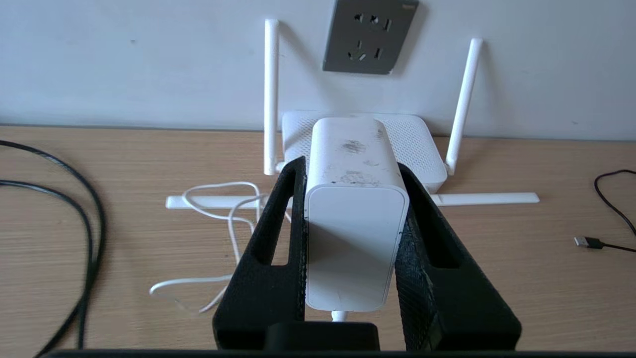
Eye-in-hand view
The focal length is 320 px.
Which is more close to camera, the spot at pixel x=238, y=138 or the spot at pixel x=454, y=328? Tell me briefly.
The spot at pixel x=454, y=328, I think.
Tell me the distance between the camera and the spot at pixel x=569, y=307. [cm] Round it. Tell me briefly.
Maybe 35 cm.
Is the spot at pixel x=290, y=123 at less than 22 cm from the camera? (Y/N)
N.
